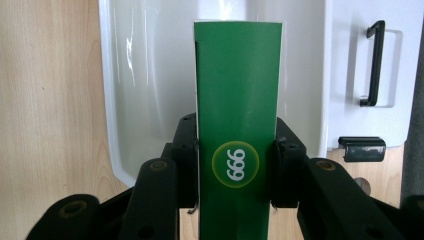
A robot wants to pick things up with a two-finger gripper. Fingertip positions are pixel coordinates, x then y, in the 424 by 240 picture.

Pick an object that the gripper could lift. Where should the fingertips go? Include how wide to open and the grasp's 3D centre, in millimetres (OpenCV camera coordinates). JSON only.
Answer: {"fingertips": [[350, 67], [368, 67]], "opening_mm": 28, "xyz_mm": [196, -70, 286]}

